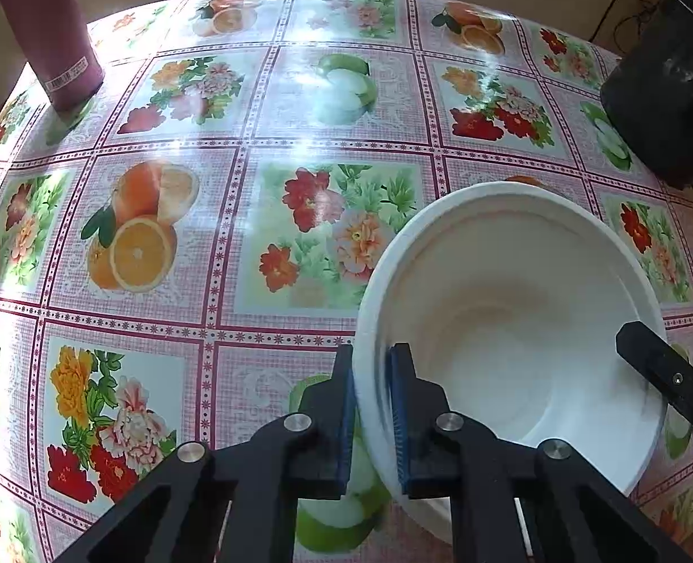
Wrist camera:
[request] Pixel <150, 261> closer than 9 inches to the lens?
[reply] Yes.
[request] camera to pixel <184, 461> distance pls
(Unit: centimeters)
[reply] 6.6 centimeters.
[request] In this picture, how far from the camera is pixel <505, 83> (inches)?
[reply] 9.8 inches.
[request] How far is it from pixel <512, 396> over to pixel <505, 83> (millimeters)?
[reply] 257 millimeters.
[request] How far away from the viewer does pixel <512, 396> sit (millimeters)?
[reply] 158 millimeters.
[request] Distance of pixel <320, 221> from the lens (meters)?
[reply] 0.189 meters.
